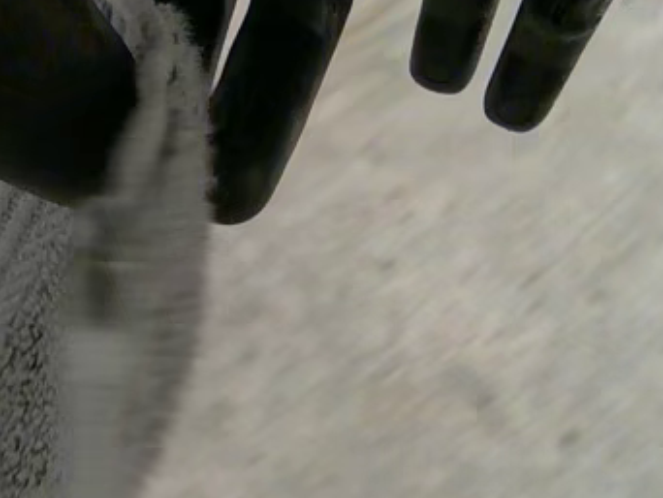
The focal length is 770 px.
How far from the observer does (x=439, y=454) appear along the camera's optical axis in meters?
0.567

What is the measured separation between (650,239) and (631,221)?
1.9 centimetres

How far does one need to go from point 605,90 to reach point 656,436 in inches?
11.03

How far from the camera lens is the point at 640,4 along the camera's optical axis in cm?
69.3

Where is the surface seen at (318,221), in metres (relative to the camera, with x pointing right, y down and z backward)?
(-0.012, -0.022, -0.631)

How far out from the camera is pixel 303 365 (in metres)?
0.591

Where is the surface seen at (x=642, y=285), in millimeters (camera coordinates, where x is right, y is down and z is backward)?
(231, 29, -610)

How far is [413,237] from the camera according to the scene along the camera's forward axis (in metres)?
0.625

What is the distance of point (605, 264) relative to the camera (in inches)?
24.23

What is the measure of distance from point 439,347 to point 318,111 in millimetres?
226

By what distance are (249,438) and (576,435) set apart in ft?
0.778

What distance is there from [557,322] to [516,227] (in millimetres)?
81

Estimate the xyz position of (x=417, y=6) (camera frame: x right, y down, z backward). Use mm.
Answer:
(73, -213, -700)

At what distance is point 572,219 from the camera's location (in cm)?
62.9

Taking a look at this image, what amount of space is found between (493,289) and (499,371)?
2.49 inches

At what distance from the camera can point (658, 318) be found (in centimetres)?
60.0

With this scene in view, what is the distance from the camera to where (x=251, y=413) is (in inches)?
22.75

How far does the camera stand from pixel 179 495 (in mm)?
557
